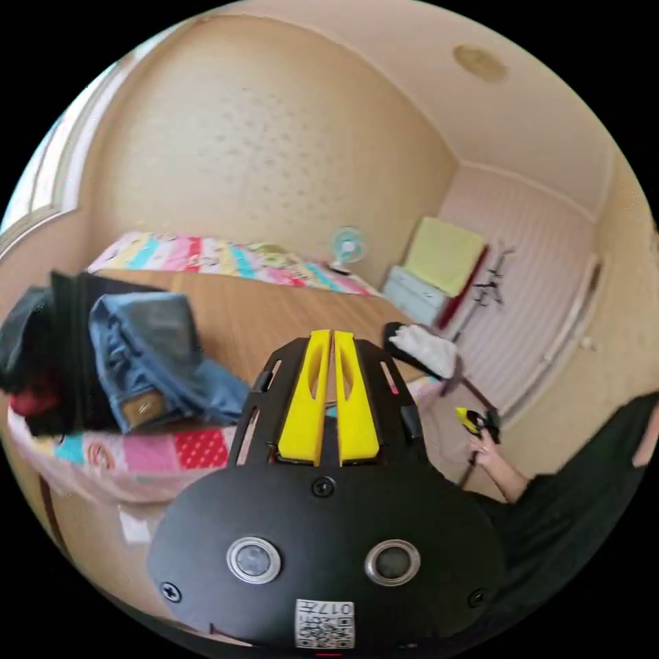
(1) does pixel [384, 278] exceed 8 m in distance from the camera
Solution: No.
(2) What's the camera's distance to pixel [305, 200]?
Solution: Approx. 1.73 m.
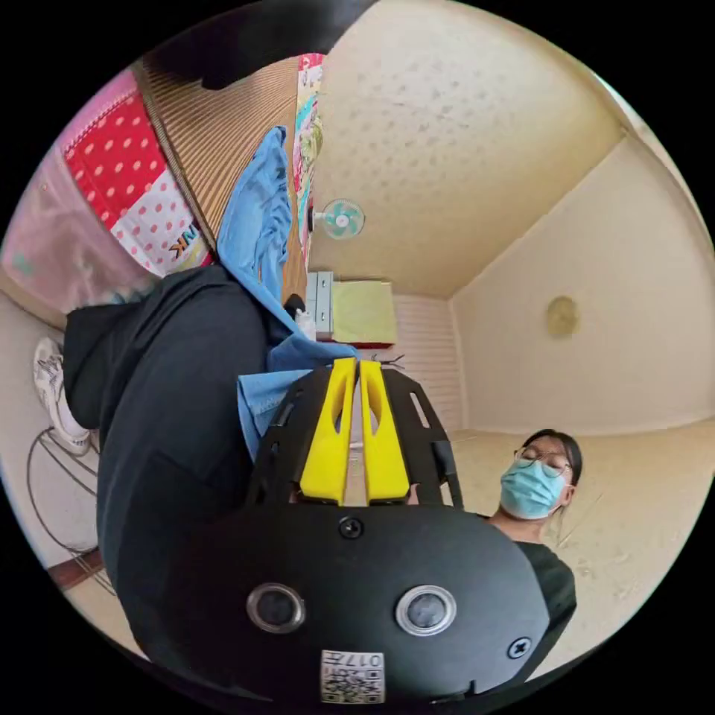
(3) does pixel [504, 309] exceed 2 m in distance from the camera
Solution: Yes.
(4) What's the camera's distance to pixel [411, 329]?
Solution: Approx. 3.87 m.
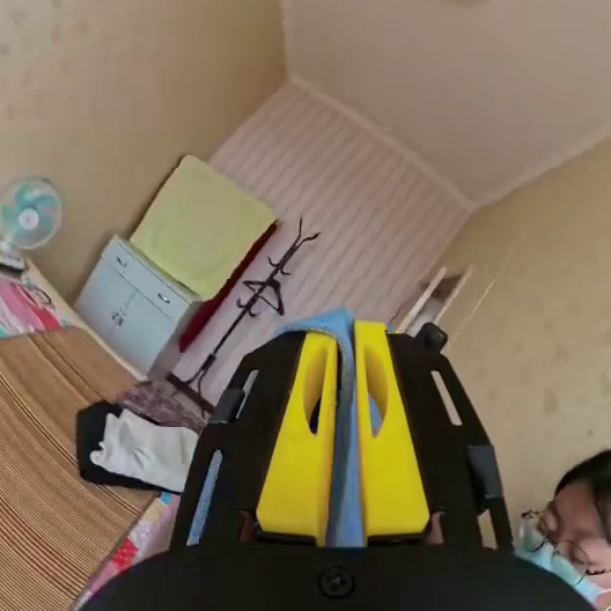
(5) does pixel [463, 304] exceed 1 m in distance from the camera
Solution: Yes.
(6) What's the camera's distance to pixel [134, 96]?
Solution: Approx. 1.91 m.
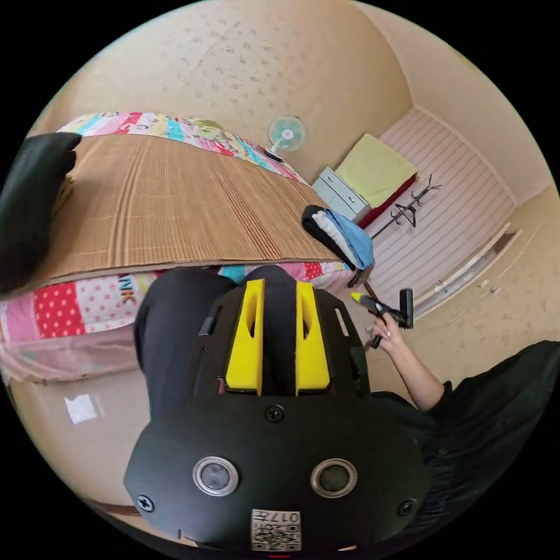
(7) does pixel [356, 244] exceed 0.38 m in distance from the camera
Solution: Yes.
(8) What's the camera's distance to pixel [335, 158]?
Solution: Approx. 2.27 m.
